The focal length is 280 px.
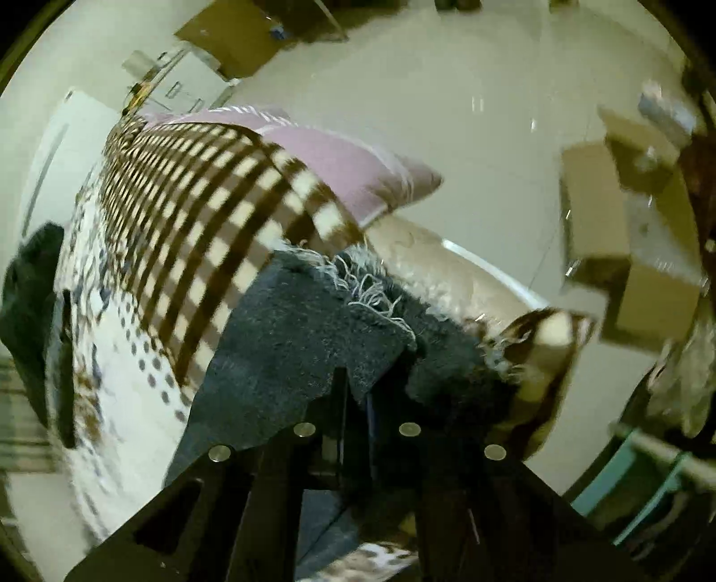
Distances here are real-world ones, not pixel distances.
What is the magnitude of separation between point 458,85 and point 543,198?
556 mm

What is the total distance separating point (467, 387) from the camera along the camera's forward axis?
4.33 inches

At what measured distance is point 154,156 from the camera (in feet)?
0.821

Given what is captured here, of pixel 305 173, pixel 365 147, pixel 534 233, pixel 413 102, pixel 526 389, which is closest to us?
pixel 526 389

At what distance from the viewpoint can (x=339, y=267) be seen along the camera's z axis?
13.7 centimetres

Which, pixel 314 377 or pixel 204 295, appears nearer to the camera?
pixel 314 377

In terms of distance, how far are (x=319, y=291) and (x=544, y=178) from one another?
0.814 meters

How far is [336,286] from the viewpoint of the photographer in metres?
0.133

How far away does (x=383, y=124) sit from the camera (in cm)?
79.5

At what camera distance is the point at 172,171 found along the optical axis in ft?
0.712

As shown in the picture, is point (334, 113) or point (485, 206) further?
point (334, 113)

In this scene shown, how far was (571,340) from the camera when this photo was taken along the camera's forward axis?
10.0cm

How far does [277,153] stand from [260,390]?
159 millimetres

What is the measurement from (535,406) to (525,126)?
3.089ft

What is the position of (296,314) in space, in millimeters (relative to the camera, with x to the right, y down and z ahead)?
(-30, 4, 136)

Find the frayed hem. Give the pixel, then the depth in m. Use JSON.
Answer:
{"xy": [358, 278], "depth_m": 0.133}

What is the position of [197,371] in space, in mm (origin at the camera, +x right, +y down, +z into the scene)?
(-109, 45, 163)

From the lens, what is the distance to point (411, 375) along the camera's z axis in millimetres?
115
